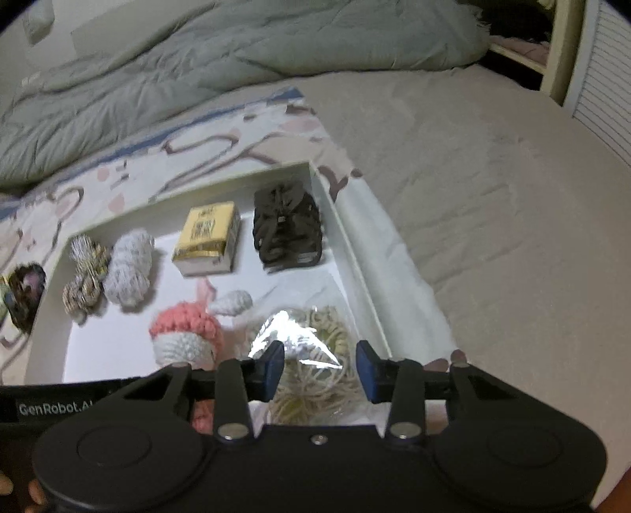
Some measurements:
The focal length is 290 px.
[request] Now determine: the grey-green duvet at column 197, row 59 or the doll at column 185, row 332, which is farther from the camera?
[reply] The grey-green duvet.
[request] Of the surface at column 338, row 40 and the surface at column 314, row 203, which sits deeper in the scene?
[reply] The surface at column 338, row 40.
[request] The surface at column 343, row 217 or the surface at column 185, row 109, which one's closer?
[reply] The surface at column 343, row 217.
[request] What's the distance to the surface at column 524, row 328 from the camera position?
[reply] 22.3 centimetres.
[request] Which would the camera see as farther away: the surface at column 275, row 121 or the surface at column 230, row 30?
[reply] The surface at column 230, row 30.
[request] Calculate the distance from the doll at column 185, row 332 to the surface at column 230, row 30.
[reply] 83.9 centimetres.
